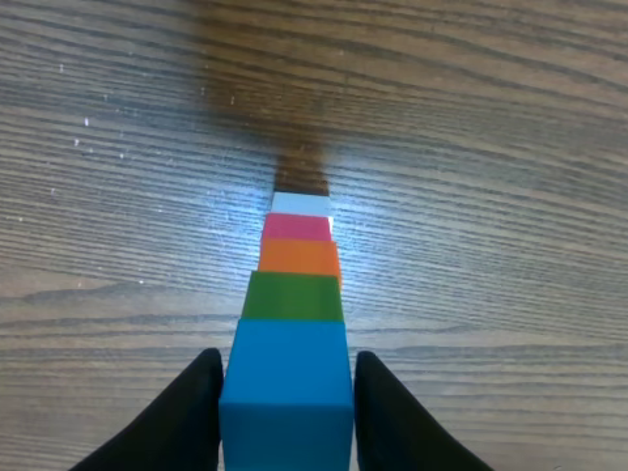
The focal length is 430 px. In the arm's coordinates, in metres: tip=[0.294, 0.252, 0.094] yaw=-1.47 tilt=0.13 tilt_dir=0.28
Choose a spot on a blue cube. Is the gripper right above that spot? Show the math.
Blue cube: pixel (288, 394)
Where the gripper would land: (291, 371)
Error right in the image ~ 0.000 m
Error up in the image ~ 0.010 m (as if seen from straight overhead; perspective puts the point's pixel below the landing spot)
Image right, in the arm's axes = (cos(yaw), sin(yaw)) = (cos(-1.47), sin(-1.47)) = (0.101, -0.995)
Image up, in the arm's axes = (-sin(yaw), cos(yaw)) = (0.995, 0.101)
Move = error right * image right + error up * image up = 0.000 * (0.101, -0.995) + 0.010 * (0.995, 0.101) = (0.010, 0.001) m
Goal = tip + move = (0.294, 0.252) + (0.010, 0.001) = (0.304, 0.253) m
Distance to move = sqrt(0.010**2 + 0.001**2) = 0.010 m
Lined up (within 0.02 m)? 0.010 < 0.02, so yes
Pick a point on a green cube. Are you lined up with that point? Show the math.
Green cube: pixel (292, 297)
Where the gripper would land: (291, 371)
Error right in the image ~ 0.000 m
Error up in the image ~ 0.013 m
Image right, in the arm's axes = (cos(yaw), sin(yaw)) = (cos(-1.47), sin(-1.47)) = (0.101, -0.995)
Image up, in the arm's axes = (-sin(yaw), cos(yaw)) = (0.995, 0.101)
Move = error right * image right + error up * image up = 0.000 * (0.101, -0.995) + 0.013 * (0.995, 0.101) = (0.013, 0.001) m
Goal = tip + move = (0.294, 0.252) + (0.013, 0.001) = (0.307, 0.253) m
Distance to move = sqrt(0.013**2 + 0.001**2) = 0.013 m
Lined up (within 0.02 m)? 0.013 < 0.02, so yes
